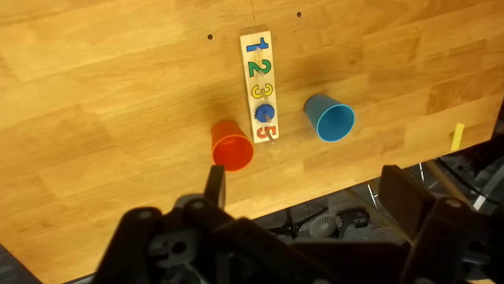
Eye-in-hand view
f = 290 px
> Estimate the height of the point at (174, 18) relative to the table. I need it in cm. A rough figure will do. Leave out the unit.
0
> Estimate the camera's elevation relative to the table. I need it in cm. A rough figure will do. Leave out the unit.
52
